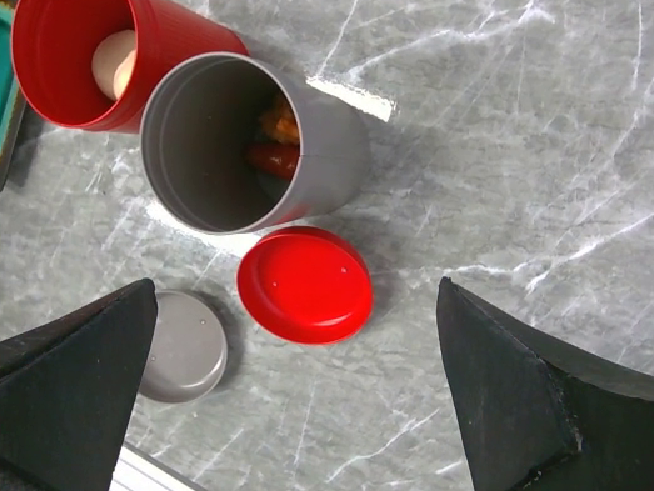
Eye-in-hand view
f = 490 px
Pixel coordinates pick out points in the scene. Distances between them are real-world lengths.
need distance the spot at pixel column 464, row 86 to the spot at pixel column 208, row 13 Answer: 0.236 m
Kindly provide the distance between the spot at pixel column 58, row 375 and the spot at pixel column 245, row 69. Answer: 0.253 m
What is the direct line distance between the spot at pixel column 508, row 404 and the spot at pixel column 572, row 83? Answer: 0.328 m
Seen from the camera, which is farther off, the spot at pixel column 508, row 404 or the spot at pixel column 614, row 282? Answer: The spot at pixel column 614, row 282
please estimate depth for the spot at pixel column 58, row 375 Answer: 0.094 m
